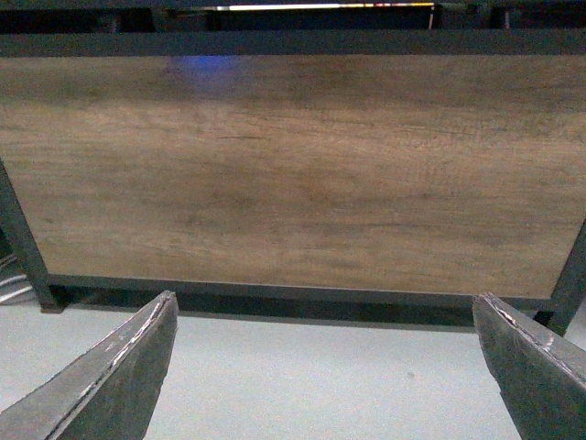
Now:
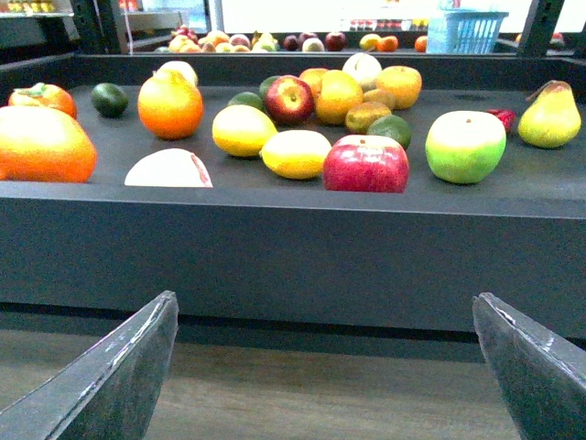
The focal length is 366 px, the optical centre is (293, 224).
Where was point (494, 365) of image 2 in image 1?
on the gripper
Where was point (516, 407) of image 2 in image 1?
on the gripper
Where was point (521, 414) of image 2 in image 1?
on the gripper
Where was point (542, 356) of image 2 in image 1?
on the gripper
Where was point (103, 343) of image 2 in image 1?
on the gripper
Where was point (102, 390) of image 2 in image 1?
on the gripper
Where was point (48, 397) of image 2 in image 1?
on the gripper
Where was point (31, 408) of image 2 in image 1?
on the gripper
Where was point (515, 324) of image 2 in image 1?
on the gripper
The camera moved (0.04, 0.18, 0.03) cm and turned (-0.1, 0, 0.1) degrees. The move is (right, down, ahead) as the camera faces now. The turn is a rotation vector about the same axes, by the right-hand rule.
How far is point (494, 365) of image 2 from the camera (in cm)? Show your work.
In image 1: it moves with the camera, so can't triangulate
Estimated depth ≈ 9.1 cm
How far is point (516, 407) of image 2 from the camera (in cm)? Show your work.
In image 1: it moves with the camera, so can't triangulate
Estimated depth ≈ 8.4 cm
